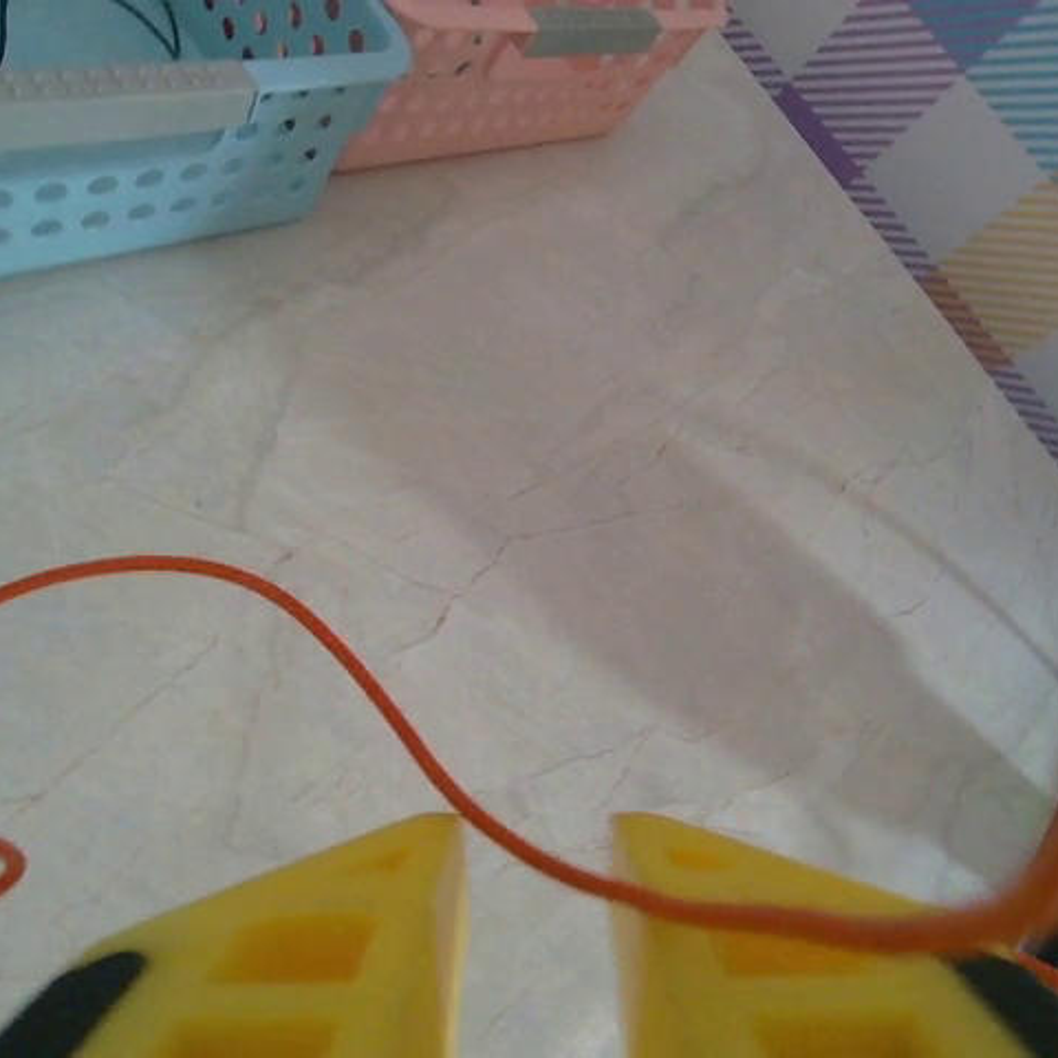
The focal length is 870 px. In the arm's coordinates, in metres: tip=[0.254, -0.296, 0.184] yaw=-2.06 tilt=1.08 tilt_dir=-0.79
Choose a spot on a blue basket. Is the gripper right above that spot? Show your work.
Blue basket: at (89, 148)
Spot straight below the gripper: (216, 974)
Gap right in the picture ≈ -0.081 m
Gap up in the picture ≈ 0.187 m
Picture right, in the arm's axes = (cos(yaw), sin(yaw)) = (cos(-2.06), sin(-2.06)) = (-0.470, -0.883)
Picture up, in the arm's axes = (-sin(yaw), cos(yaw)) = (0.883, -0.470)
Move = gap right × picture right + gap up × picture up = -0.081 × (-0.470, -0.883) + 0.187 × (0.883, -0.470) = (0.203, -0.016) m
New position = tip + move = (0.254, -0.296) + (0.203, -0.016) = (0.457, -0.312) m
Distance to move = √(0.203² + (-0.016)²) = 0.204 m
Lined up (within 0.02 m)? 0.204 ≥ 0.02, so no
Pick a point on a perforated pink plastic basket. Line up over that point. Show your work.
Perforated pink plastic basket: at (510, 71)
Spot straight below the gripper: (216, 974)
Gap right in the picture ≈ 0.042 m
Gap up in the picture ≈ 0.317 m
Picture right, in the arm's axes = (cos(yaw), sin(yaw)) = (cos(-2.06), sin(-2.06)) = (-0.470, -0.883)
Picture up, in the arm's axes = (-sin(yaw), cos(yaw)) = (0.883, -0.470)
Move = gap right × picture right + gap up × picture up = 0.042 × (-0.470, -0.883) + 0.317 × (0.883, -0.470) = (0.260, -0.186) m
New position = tip + move = (0.254, -0.296) + (0.260, -0.186) = (0.514, -0.482) m
Distance to move = √(0.260² + (-0.186)²) = 0.320 m
Already lined up (within 0.02 m)? 0.320 ≥ 0.02, so no
